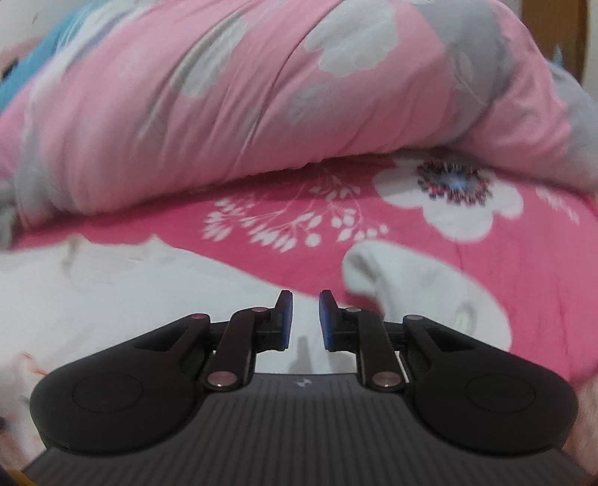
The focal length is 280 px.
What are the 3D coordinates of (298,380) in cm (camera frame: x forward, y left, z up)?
(6.0, 0.1, -3.1)

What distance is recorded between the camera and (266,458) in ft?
0.124

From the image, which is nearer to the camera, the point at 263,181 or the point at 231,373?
the point at 231,373

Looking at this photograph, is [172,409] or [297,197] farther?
[297,197]

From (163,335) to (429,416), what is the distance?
3.06 inches

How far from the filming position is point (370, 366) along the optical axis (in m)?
0.065

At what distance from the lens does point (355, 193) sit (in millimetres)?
310

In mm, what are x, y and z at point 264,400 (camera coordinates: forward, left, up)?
(53, 9, -33)

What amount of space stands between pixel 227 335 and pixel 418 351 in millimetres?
58

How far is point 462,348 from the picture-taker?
2.78 inches

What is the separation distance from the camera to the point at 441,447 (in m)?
0.037

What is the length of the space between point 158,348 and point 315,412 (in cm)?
5.3

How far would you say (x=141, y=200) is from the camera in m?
0.310

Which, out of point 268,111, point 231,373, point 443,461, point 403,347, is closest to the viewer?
point 443,461

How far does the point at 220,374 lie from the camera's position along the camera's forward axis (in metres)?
0.061

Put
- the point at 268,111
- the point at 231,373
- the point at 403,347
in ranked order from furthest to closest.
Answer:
1. the point at 268,111
2. the point at 403,347
3. the point at 231,373

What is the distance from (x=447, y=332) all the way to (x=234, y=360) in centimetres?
6.6

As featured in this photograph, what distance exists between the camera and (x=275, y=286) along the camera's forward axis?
0.734ft

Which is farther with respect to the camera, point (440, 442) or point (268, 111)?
point (268, 111)

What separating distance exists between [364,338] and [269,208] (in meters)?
0.234

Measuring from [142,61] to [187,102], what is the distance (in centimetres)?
7.6

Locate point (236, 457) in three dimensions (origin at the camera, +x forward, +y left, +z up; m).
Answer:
(0.037, 0.012, -0.037)

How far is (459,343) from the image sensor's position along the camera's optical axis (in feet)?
0.238
